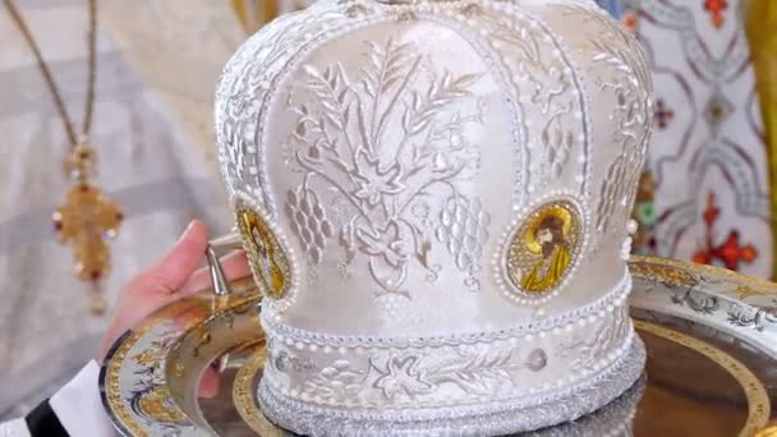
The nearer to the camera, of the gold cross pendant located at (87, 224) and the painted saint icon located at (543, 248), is the painted saint icon.
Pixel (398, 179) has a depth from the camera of 753mm.
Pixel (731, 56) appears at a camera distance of 1281mm.
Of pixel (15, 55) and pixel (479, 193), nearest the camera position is pixel (479, 193).
